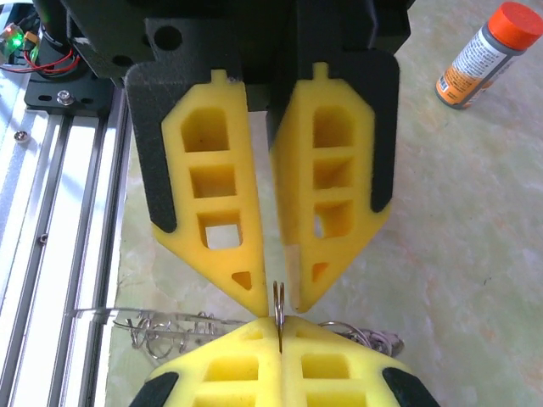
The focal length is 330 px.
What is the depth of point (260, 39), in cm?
9.1
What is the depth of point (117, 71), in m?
0.100
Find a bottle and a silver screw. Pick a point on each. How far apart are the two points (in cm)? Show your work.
Bottle: pixel (513, 29), depth ≈ 32.5 cm
Silver screw: pixel (64, 97), depth ≈ 29.5 cm
Gap in the image plane ≈ 43.4 cm
Depth gap = 32.5 - 29.5 = 3.0 cm
Straight-line distance = sqrt(gap in the image plane^2 + depth gap^2) = sqrt(43.4^2 + 3.0^2) = 43.5 cm
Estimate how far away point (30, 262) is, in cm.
24.7
